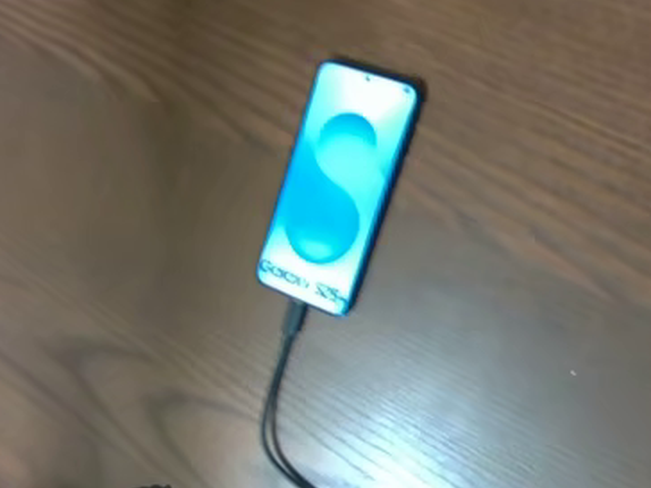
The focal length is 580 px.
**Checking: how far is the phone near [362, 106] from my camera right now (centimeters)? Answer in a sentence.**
Along the camera's viewing axis, the phone near [362, 106] is 36.8 cm out.

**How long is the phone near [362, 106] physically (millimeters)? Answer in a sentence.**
The estimate for the length of the phone near [362, 106] is 155 mm.

